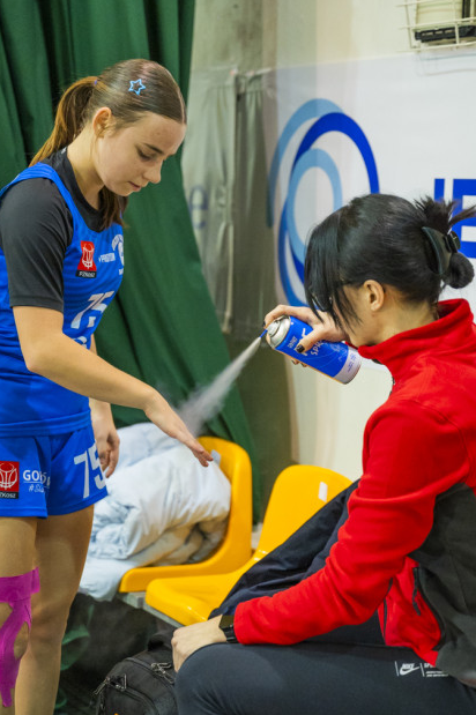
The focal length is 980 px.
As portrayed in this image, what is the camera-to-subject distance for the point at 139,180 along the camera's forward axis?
1.88 m

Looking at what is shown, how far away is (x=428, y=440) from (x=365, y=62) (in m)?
1.74

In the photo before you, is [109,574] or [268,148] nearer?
[109,574]

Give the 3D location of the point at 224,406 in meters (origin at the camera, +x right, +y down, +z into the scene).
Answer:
(-0.04, 0.15, 3.10)

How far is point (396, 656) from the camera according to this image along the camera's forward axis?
1.49 meters

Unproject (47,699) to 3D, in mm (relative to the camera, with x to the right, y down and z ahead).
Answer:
(-399, 717, 2045)

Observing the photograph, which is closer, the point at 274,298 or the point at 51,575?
the point at 51,575

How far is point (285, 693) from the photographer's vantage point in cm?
146

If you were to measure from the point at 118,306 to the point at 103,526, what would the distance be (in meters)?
0.66

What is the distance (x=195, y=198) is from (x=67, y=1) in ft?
2.90

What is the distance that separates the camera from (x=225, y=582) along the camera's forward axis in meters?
2.71

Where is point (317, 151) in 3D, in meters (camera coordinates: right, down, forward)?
(0.24, -0.63, 3.02)

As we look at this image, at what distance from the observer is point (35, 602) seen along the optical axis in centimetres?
201

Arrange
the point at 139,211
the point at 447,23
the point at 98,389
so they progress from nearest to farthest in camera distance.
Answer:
the point at 98,389
the point at 447,23
the point at 139,211

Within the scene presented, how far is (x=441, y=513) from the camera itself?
142cm

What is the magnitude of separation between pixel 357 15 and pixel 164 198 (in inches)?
30.5

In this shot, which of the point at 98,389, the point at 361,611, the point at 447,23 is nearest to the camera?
the point at 361,611

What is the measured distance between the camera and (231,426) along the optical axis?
3115 mm

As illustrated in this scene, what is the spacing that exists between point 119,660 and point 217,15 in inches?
84.0

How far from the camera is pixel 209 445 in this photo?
10.1 feet

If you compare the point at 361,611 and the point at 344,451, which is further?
the point at 344,451

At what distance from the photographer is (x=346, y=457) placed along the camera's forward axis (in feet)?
9.92

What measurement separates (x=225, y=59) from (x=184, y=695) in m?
2.38
